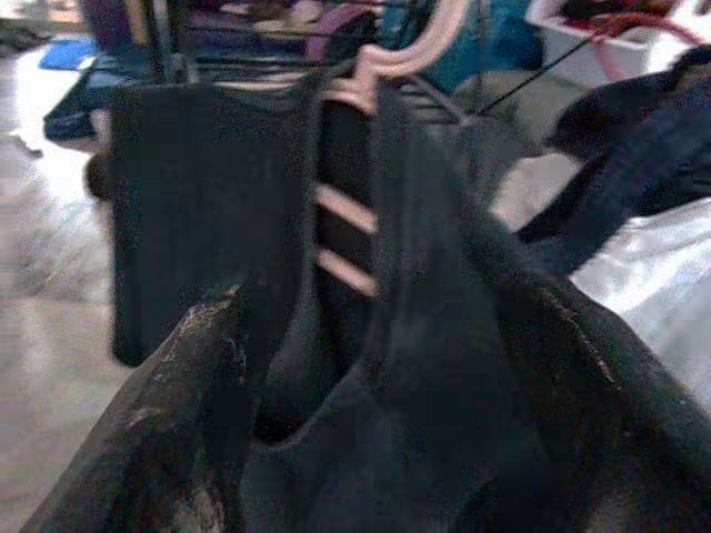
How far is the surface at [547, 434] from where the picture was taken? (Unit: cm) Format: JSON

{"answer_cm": 8.0}

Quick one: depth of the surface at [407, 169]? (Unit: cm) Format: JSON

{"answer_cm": 19.6}

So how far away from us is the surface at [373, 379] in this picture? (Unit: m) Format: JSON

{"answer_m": 0.247}

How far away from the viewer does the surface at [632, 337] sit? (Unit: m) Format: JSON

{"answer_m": 0.070}

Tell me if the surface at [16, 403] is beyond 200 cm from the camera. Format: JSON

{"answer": false}

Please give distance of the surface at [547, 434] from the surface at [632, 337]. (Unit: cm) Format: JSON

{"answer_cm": 2.3}

